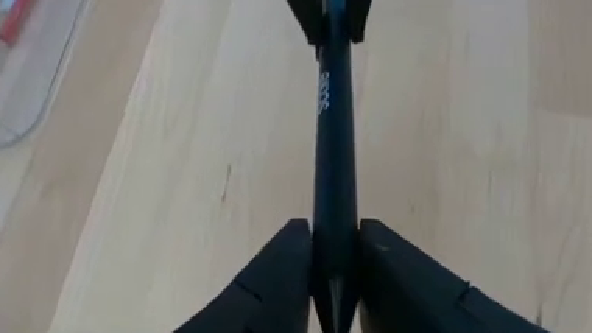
From the camera, how far is the point at (260,285)?
A) 72 millimeters B) 101 millimeters C) 51 millimeters
Answer:
A
Which is at less depth: the point at (580,327) or the point at (86,218)?
A) the point at (86,218) B) the point at (580,327)
Answer:
B
How far apart, point to point, are the point at (553,151) and the point at (532,59)?
A) 59 millimeters B) 21 millimeters C) 99 millimeters D) 36 millimeters
Answer:
A
